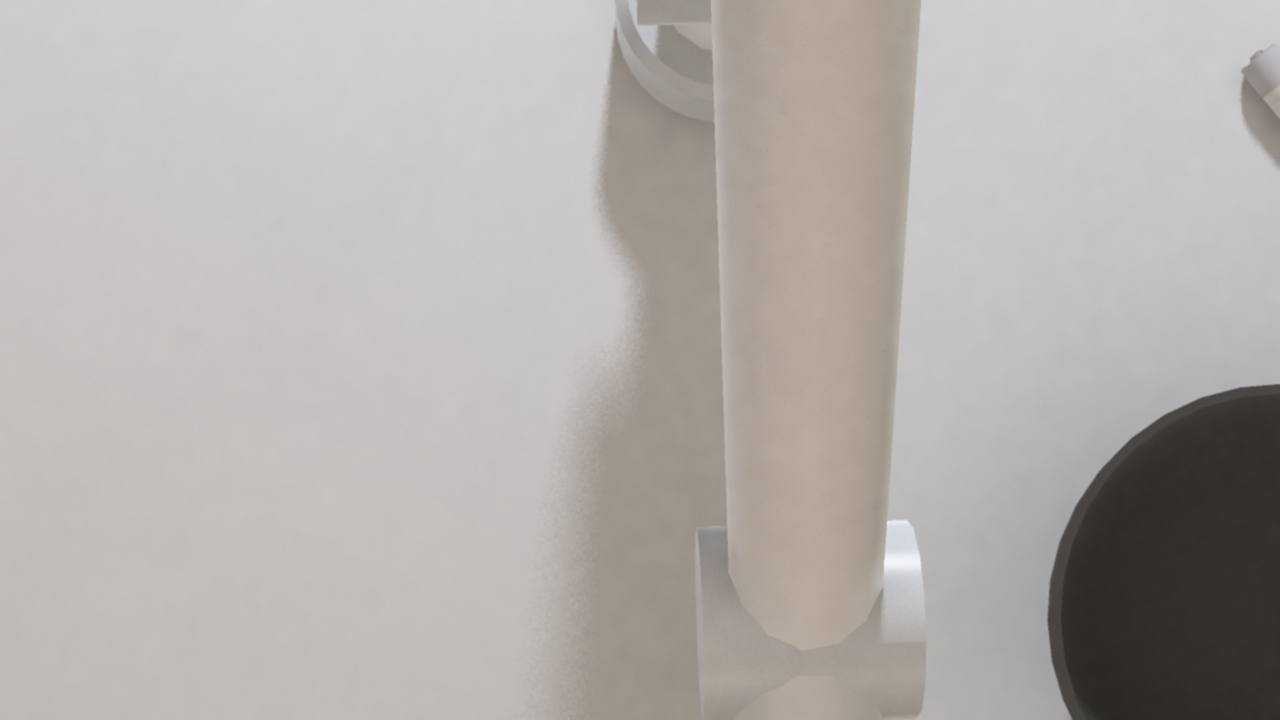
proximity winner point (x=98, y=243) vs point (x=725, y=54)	Point (x=725, y=54).
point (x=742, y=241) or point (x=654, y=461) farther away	Point (x=654, y=461).
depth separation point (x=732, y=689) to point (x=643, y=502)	12.1 cm.
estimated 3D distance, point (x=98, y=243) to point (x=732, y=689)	27.4 cm.
